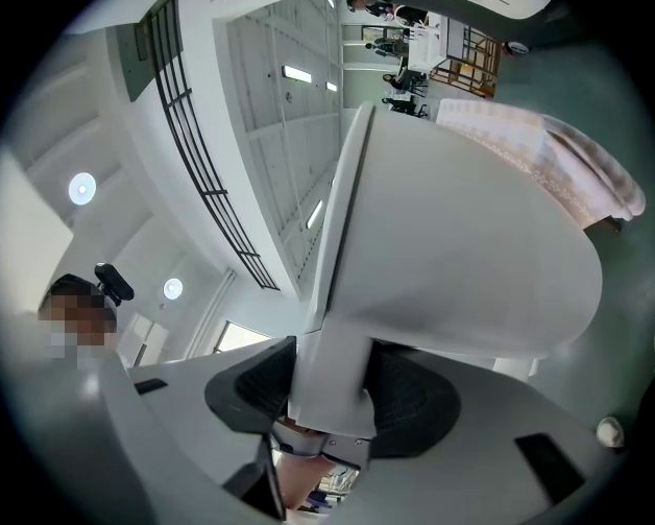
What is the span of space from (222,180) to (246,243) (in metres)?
1.391

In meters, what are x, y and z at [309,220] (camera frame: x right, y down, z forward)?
(-0.472, -1.078, 3.974)

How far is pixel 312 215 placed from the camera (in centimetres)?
404.8

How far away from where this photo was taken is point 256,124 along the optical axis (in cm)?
176.8

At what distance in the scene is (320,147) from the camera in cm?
417.0

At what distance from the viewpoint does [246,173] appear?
1.644 m

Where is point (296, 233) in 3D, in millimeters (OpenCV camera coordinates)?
(-767, -727, 3845)

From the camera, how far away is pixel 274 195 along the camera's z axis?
2729mm

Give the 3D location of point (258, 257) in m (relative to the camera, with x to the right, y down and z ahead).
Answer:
(-1.532, -0.114, 3.318)

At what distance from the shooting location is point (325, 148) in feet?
14.984

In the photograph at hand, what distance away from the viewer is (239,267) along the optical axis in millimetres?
4115

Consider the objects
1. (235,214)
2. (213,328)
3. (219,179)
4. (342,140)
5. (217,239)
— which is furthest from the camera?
(342,140)

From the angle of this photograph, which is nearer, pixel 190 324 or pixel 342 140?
pixel 190 324

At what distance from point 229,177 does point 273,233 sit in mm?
1090

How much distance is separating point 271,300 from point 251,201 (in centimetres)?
310.7

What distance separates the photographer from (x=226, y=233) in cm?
292.6

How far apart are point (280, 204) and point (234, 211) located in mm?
935

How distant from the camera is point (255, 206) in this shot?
2.042m

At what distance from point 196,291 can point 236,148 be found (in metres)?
4.146

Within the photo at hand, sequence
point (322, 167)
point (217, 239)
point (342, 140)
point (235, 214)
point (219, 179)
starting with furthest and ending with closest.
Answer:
point (342, 140) > point (322, 167) > point (217, 239) > point (235, 214) > point (219, 179)

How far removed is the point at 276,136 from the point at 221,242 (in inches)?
101.11

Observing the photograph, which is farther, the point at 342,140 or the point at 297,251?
the point at 342,140

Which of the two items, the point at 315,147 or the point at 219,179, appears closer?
the point at 219,179
